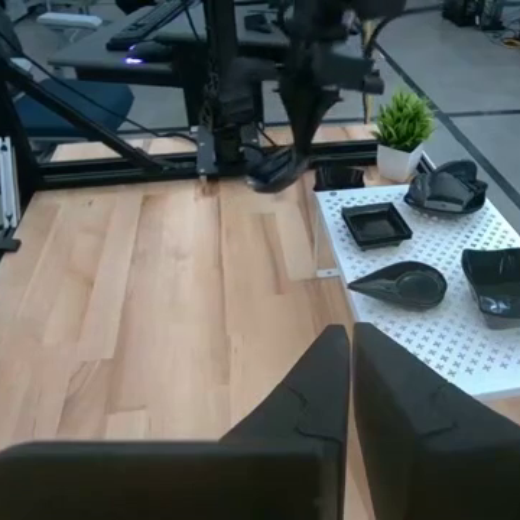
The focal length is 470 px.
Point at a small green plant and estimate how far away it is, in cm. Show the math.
Position in the image: (405, 116)
Endpoints: (382, 143), (424, 101)
Apparent size = sqrt((424 - 382)^2 + (143 - 101)^2) = 59 px
Actual size: about 10.0 cm
Distance = focal length * actual size / apparent size = 470 * 10.0 / 59 = 79.7 cm
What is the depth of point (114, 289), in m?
0.657
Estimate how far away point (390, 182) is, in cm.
88.2
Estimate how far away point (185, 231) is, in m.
0.759
